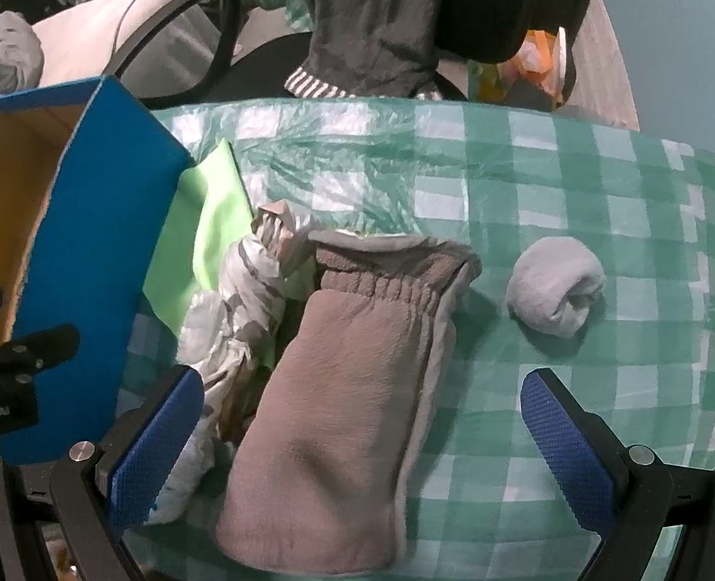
Query: Please tell me whether the crumpled plastic bag at (240, 310) or the light green cloth at (208, 228) is farther from the camera.
Result: The light green cloth
Query: Please tell me whether the surface at (388, 74) or the rolled grey sock at (555, 293) is farther from the camera.
Result: The surface at (388, 74)
Query: Please tell me whether the surface at (488, 180) or the grey-brown mitten at (352, 391) is farther from the camera.
Result: The surface at (488, 180)
Query: Please tell me whether the surface at (129, 124) or the green checked cloth at (596, 185) is farther from the camera.
Result: The green checked cloth at (596, 185)
Query: Please tell me whether the surface at (623, 139) or the surface at (76, 312) is farther from the camera.
Result: The surface at (623, 139)
